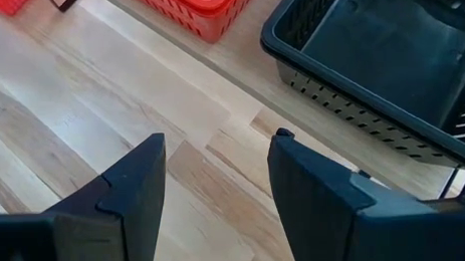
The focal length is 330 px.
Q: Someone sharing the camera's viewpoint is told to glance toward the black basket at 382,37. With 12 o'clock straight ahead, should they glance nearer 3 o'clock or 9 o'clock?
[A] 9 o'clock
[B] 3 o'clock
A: [B] 3 o'clock
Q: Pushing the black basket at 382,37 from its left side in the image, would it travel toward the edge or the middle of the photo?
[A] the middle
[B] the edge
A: [B] the edge
